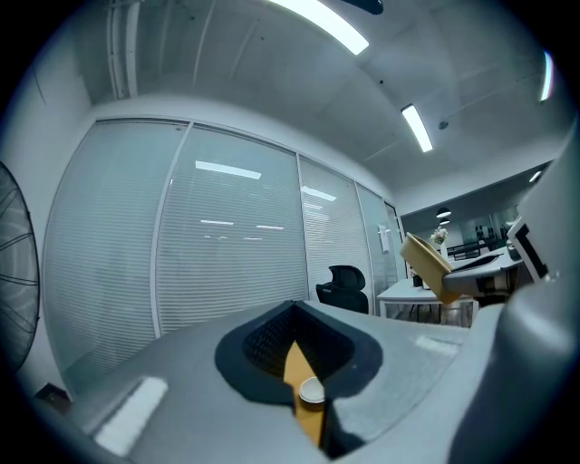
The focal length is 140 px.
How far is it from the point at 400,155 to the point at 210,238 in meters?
3.877

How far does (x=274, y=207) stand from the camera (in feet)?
3.502

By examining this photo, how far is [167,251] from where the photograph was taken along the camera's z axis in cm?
62.8

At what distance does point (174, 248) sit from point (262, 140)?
1.166 m

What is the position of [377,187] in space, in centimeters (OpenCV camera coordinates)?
(171.0, -95.2, 241.5)

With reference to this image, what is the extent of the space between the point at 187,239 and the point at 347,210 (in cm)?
161.3

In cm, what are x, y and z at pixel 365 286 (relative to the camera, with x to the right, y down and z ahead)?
(87.7, 62.6, 146.7)

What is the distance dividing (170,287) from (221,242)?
1.338ft

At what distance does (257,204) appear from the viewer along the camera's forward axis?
100.0 cm

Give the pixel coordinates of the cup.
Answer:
[311, 391]

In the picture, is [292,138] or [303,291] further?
[292,138]

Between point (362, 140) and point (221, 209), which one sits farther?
point (362, 140)

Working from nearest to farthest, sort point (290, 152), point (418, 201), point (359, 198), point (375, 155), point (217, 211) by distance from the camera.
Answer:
1. point (217, 211)
2. point (290, 152)
3. point (359, 198)
4. point (375, 155)
5. point (418, 201)

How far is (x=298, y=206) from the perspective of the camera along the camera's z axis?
1202 millimetres

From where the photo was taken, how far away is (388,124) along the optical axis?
1.816m

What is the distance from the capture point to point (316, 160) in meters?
1.490

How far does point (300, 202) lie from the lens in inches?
48.10

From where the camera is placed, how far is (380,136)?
208.4cm

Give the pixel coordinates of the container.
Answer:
[427,262]
